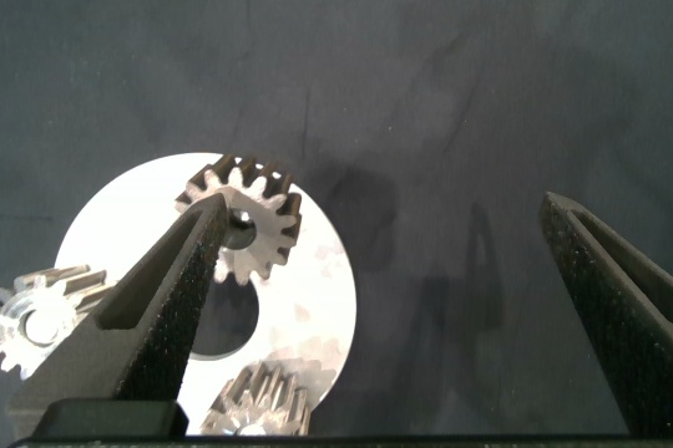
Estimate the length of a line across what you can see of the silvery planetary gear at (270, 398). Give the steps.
Actual size ≈ 3.9 cm
Edge pixels: (216, 398), (305, 398)
Size in the image = 305 - 216 = 89 px
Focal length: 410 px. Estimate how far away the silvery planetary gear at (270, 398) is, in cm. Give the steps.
Depth = focal length * actual size / size in the image = 410 * 3.9 / 89 = 18.0 cm
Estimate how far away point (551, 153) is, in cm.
18.7
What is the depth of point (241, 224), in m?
0.14
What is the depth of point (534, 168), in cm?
18.8
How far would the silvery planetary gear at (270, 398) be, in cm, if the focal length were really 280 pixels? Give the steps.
Depth = focal length * actual size / size in the image = 280 * 3.9 / 89 = 12.3 cm
